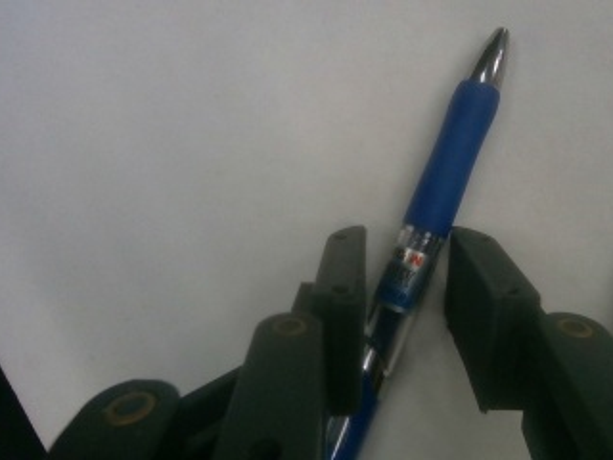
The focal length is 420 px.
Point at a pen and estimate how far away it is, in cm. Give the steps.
Location: (476, 100)
Edge pixels: (399, 236), (438, 252)
Size in the image = √((438 - 399)² + (252 - 236)²) = 42 px
Physical size ≈ 1.0 cm
Distance from the camera = focal length × physical size / size in the image = 420 × 1.0 / 42 = 10.0 cm
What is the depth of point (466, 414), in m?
0.11
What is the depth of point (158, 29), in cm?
11.5
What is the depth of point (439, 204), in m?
0.10
